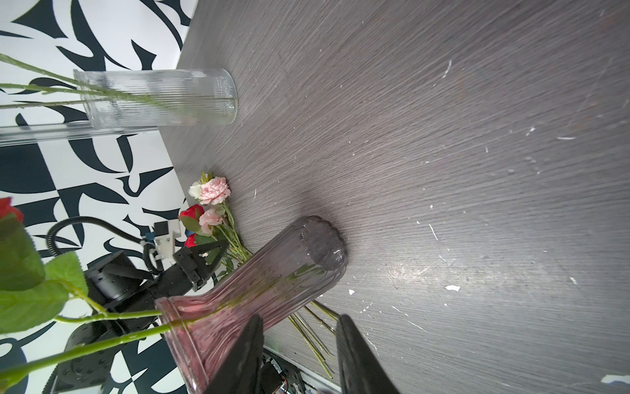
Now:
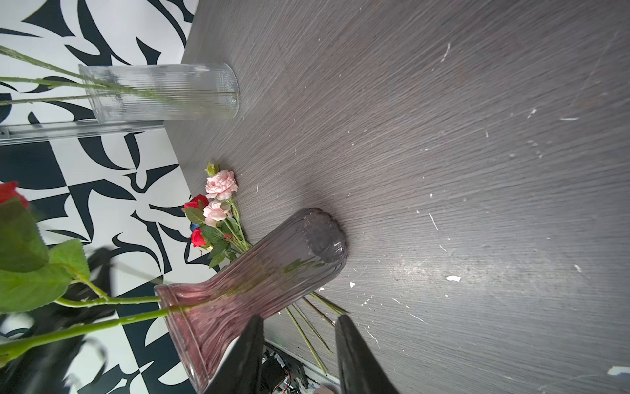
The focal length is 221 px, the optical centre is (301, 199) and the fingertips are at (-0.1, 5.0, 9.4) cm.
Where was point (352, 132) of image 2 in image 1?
[352, 142]
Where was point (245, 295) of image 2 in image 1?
[247, 306]
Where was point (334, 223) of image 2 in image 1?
[334, 231]
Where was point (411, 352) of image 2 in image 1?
[410, 359]
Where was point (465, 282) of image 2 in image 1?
[464, 292]
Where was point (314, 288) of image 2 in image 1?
[314, 297]
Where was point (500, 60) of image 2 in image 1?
[500, 79]
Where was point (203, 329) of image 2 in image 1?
[206, 343]
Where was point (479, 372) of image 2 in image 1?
[477, 379]
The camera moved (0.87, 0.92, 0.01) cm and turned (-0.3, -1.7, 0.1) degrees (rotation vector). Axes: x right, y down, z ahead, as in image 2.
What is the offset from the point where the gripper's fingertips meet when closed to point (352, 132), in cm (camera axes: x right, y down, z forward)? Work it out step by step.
In image 1: (352, 142)
Lens distortion: small
Corrected for the turn = (352, 142) rotated by (0.3, 1.7, -0.1) degrees = (359, 140)
Parallax in y = 140 - 132 = 8 px, too small to triangulate
Estimated depth ≈ 25.4 cm
Right of the camera ≈ 5.9 cm
Down from the camera ≈ -7.2 cm
Offset = (right, down, depth) - fingertips = (5.9, -7.2, 25.4) - (-0.1, 5.0, 9.4) = (6.0, -12.2, 16.0) cm
Between the fingers? no
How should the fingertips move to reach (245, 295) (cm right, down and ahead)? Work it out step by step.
In image 1: (247, 306)
Lens distortion: small
Corrected for the turn = (247, 306) rotated by (0.3, 1.7, -0.1) degrees = (254, 304)
Parallax in x = 254 - 245 = 9 px, too small to triangulate
Estimated depth ≈ 21.8 cm
Right of the camera ≈ -5.5 cm
Down from the camera ≈ 8.8 cm
Offset = (right, down, depth) - fingertips = (-5.5, 8.8, 21.8) - (-0.1, 5.0, 9.4) = (-5.4, 3.8, 12.4) cm
Between the fingers? no
